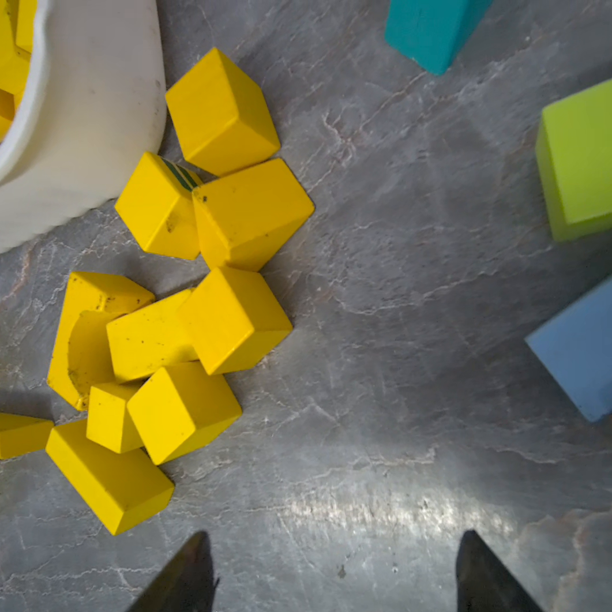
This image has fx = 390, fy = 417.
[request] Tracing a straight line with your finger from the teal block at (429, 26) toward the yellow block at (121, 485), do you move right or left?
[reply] left
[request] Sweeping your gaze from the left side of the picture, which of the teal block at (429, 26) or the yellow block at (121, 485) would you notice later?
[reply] the teal block
